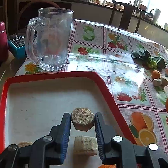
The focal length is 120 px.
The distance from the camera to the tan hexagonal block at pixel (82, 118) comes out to 4.4 in.
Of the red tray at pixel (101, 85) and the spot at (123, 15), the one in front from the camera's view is the red tray at pixel (101, 85).
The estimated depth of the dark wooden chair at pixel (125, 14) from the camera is 49.4 in.
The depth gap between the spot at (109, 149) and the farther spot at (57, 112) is 5.5 in.
